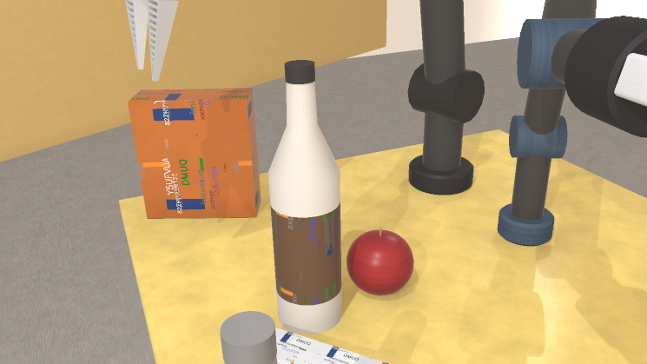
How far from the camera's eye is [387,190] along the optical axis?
3.304 ft

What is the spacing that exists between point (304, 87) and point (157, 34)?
14.8cm

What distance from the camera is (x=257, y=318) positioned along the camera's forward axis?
1.073 ft

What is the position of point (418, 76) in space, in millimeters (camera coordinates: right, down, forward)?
(154, -172, 958)

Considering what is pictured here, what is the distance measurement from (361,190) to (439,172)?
133 mm

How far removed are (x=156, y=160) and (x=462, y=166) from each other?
503mm

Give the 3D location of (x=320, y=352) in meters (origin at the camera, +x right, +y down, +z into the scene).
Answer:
(-0.003, 0.169, 0.584)

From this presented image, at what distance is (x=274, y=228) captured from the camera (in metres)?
0.634

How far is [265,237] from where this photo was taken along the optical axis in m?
0.871

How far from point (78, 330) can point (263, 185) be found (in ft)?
4.200

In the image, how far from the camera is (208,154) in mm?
884

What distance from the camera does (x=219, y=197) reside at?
914 mm

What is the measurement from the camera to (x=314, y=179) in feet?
1.945

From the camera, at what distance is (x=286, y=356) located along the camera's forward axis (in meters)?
0.579

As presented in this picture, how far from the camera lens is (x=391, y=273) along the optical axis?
2.272 feet

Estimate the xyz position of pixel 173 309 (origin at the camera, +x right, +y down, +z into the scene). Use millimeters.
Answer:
(-183, 156, 716)

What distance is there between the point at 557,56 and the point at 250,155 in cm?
51.6
